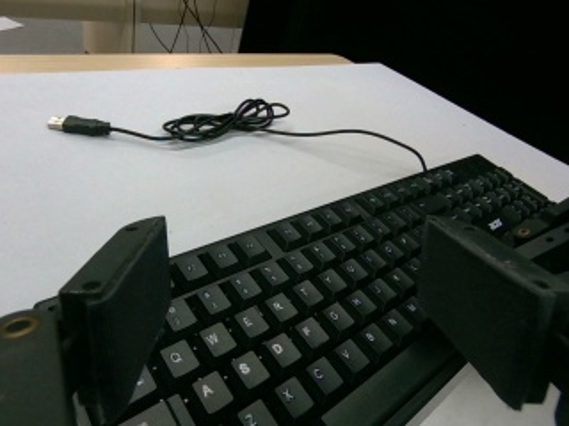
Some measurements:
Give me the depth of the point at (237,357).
about 0.171 meters
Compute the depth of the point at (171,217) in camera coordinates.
about 0.252 meters
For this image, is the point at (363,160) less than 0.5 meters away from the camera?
yes
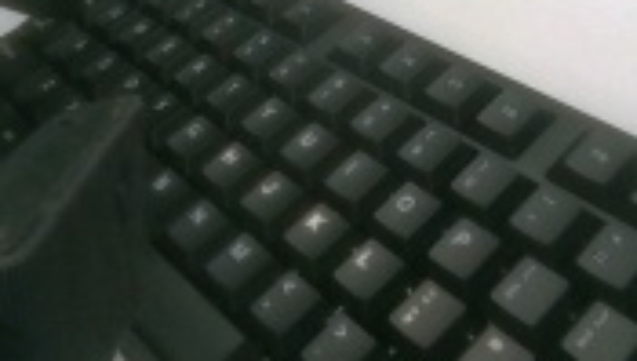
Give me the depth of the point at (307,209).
about 0.213 meters
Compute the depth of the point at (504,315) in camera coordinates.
about 0.178 meters
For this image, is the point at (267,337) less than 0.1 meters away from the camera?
no
